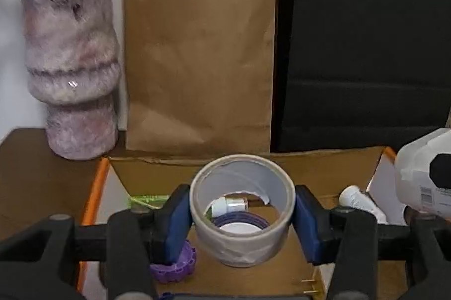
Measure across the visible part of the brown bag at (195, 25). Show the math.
Actual span ≈ 20.4 cm
Edges: (124, 24), (274, 27)
Span in pixels = sqrt((274 - 124)^2 + (27 - 24)^2) = 150 px
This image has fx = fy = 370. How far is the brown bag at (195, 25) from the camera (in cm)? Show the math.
Depth = focal length * actual span / span in pixels = 370 * 20.4 / 150 = 50.3 cm
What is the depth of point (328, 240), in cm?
10.1
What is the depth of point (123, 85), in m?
0.541
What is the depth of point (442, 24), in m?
0.434
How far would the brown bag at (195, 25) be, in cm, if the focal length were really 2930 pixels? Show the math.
Depth = focal length * actual span / span in pixels = 2930 * 20.4 / 150 = 398.5 cm
